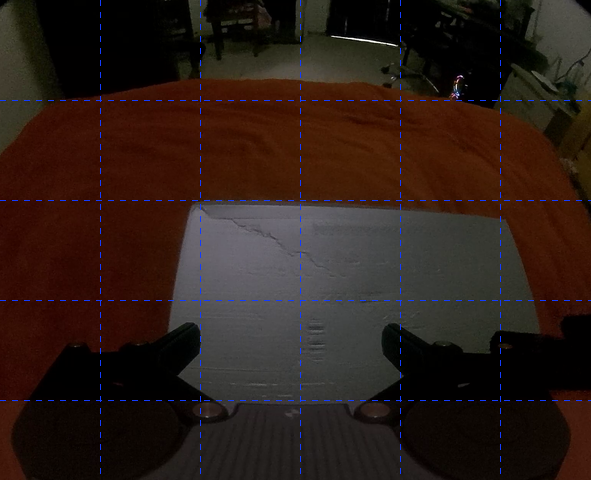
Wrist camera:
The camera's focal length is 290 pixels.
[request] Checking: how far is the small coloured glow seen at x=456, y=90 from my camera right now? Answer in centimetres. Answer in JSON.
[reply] {"result_cm": 112.2}
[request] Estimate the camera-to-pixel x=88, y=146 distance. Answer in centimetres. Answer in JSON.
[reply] {"result_cm": 52.5}
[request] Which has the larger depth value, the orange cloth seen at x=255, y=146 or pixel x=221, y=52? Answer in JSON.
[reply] {"result": "pixel x=221, y=52"}
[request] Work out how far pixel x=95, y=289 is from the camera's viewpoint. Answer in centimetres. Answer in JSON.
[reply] {"result_cm": 33.8}
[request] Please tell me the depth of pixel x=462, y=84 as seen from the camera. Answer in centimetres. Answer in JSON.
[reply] {"result_cm": 106.5}
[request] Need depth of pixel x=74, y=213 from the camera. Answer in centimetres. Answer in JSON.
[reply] {"result_cm": 41.5}
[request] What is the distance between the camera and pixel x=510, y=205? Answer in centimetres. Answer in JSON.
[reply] {"result_cm": 46.6}
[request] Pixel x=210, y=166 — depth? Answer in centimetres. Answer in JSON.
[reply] {"result_cm": 47.3}
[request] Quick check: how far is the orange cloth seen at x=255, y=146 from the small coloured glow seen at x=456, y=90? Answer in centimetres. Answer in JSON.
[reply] {"result_cm": 122.4}
